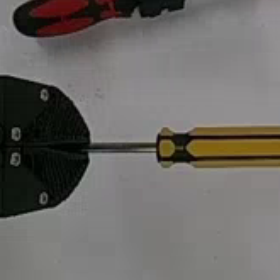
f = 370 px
measured depth of the point at column 275, row 269: 28.4 centimetres
sensor-to-point at column 156, row 170 distance: 27.7 centimetres
the point at column 54, row 10-the screwdriver located at column 235, row 148 closer to camera: the screwdriver located at column 235, row 148
the screwdriver located at column 235, row 148 → the point at column 275, row 269 length: 15.3 centimetres
extra camera distance the point at column 148, row 112 compared to the point at column 46, row 2: 3.8 centimetres
